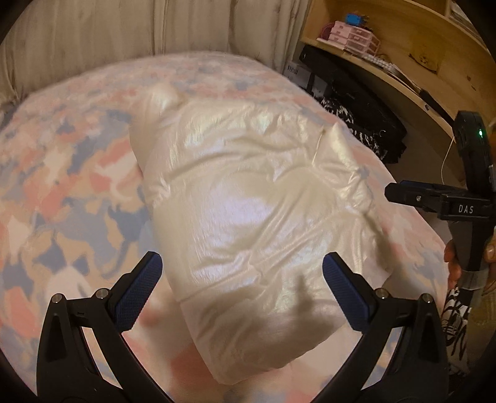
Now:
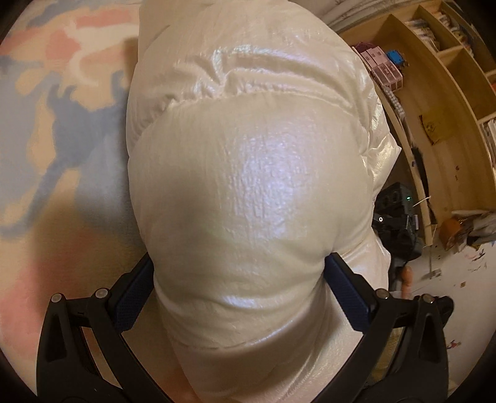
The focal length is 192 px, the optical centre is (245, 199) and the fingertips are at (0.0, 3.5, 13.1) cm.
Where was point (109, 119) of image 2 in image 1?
[144, 213]
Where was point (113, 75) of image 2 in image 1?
[137, 189]
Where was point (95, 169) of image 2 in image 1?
[144, 237]
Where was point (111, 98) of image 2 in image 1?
[141, 202]
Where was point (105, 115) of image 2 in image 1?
[141, 212]
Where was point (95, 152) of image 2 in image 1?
[142, 230]
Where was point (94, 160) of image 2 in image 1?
[142, 234]
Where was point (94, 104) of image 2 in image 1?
[134, 209]
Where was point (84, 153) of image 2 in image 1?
[137, 233]
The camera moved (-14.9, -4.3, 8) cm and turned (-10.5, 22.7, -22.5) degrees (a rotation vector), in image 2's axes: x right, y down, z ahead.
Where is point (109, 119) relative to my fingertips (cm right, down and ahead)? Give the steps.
In image 1: (144, 213)
Lens distortion: too large to triangulate
Depth by eye ≈ 13.3 cm
Right of the camera ≈ -12.7 cm
Down from the camera ≈ -7.5 cm
From the fingertips = (right, down, depth) − fingertips = (-12.7, -7.5, 13.3) − (0.0, 3.5, 13.1) = (-12.7, -11.0, 0.2) cm
Would closing now pinch that exact spot? no
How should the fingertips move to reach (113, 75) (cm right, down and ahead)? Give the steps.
In image 1: (137, 189)
Lens distortion: too large to triangulate
Depth by eye ≈ 13.9 cm
Right of the camera ≈ -14.7 cm
Down from the camera ≈ -13.8 cm
From the fingertips = (right, down, depth) − fingertips = (-14.7, -13.8, 13.9) − (0.0, 3.5, 13.1) = (-14.7, -17.3, 0.8) cm
Would closing now pinch that exact spot? no
